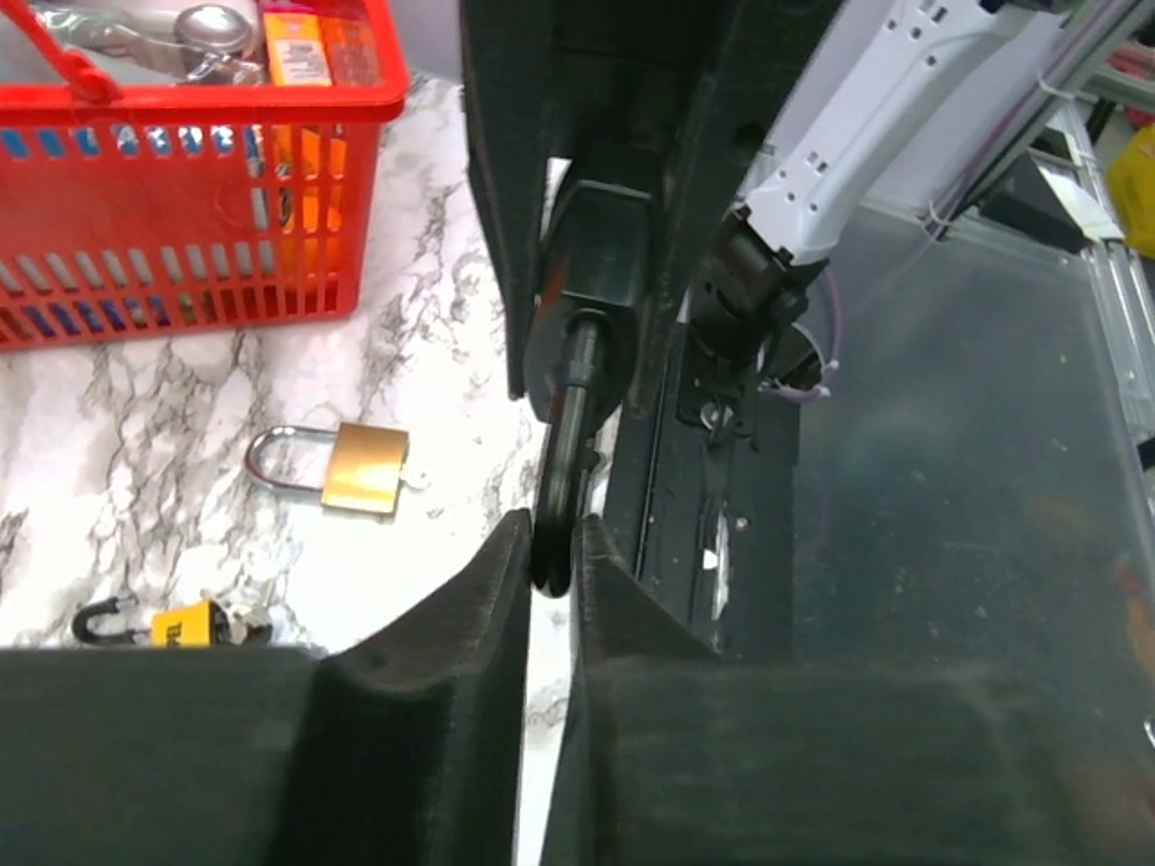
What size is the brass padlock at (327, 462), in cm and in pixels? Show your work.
Actual size ~ 12.3 cm
Opposite edges: (248, 451), (419, 476)
Apparent size = sqrt((419 - 248)**2 + (476 - 451)**2) = 173 px
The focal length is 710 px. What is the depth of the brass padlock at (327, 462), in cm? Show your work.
Distance from the camera = focal length * actual size / apparent size = 710 * 12.3 / 173 = 50.5 cm
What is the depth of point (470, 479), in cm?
54.1
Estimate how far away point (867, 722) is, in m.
0.032
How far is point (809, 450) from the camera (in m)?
0.630
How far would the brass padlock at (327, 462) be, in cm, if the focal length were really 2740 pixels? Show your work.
Distance from the camera = focal length * actual size / apparent size = 2740 * 12.3 / 173 = 194.8 cm
